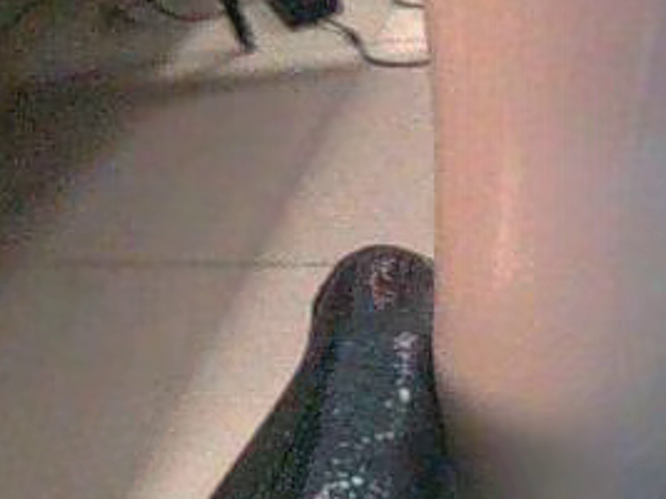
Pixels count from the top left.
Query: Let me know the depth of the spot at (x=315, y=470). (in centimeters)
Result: 6.1 centimeters.
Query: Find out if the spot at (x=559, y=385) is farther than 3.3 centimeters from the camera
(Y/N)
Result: Y.
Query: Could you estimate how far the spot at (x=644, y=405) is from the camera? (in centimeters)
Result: 6.2 centimeters.
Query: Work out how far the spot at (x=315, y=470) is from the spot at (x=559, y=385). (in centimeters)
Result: 1.6 centimeters.
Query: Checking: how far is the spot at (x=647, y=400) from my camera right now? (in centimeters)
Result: 6.2 centimeters.
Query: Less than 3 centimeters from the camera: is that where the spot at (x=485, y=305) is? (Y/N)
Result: N.
